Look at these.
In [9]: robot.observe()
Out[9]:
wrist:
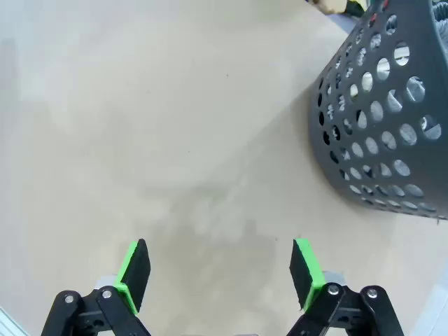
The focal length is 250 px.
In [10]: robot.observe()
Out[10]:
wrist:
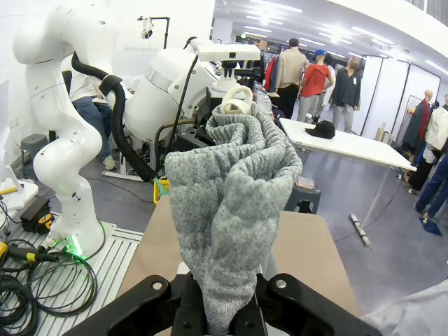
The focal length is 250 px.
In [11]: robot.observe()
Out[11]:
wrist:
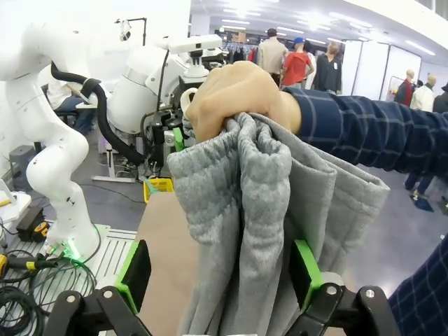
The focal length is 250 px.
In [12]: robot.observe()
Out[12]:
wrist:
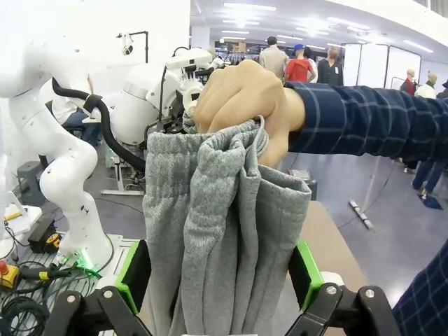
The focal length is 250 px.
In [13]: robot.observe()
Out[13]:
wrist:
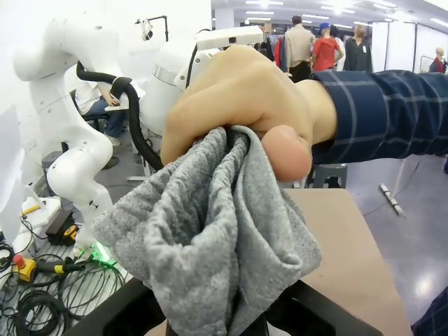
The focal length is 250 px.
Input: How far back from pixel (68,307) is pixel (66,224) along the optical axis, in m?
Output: approx. 0.253 m
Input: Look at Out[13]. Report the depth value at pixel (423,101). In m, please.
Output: approx. 0.191 m
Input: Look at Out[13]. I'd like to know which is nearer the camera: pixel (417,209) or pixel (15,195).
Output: pixel (15,195)
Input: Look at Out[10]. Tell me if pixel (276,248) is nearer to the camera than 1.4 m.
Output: yep
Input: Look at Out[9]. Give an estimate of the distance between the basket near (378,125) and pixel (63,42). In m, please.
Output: approx. 0.339 m
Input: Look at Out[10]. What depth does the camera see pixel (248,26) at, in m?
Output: approx. 5.591 m
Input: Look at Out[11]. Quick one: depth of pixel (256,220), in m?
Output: approx. 0.113 m
